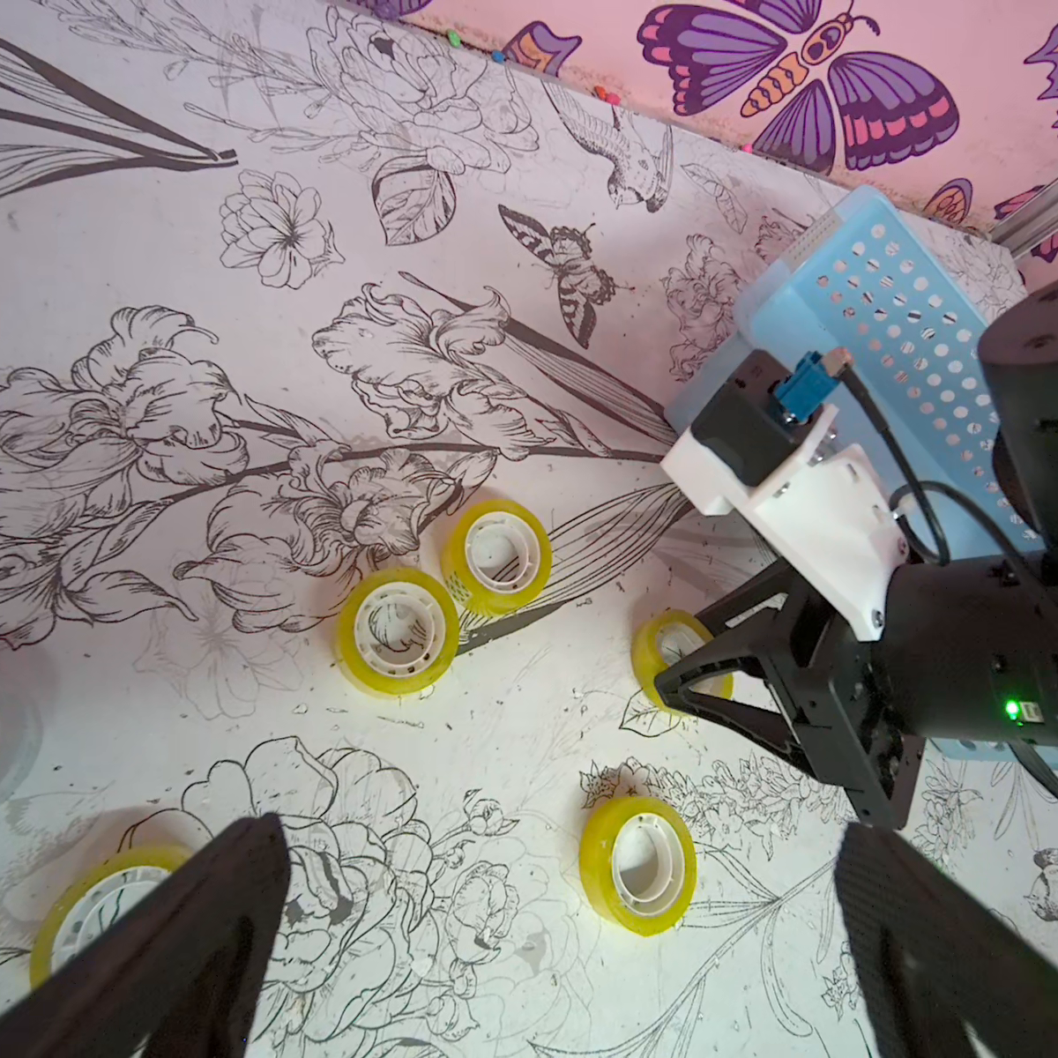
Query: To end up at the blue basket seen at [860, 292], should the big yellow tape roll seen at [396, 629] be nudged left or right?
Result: right
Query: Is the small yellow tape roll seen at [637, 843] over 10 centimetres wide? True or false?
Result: False.
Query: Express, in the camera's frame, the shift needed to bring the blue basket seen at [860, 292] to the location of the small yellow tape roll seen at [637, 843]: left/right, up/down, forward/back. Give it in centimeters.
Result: left: 16.6, down: 27.5 and back: 13.5
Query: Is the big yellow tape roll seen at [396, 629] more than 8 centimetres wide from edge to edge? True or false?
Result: False.
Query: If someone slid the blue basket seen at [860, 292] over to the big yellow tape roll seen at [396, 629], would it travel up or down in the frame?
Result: down
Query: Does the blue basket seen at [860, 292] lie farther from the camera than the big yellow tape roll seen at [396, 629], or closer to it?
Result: farther
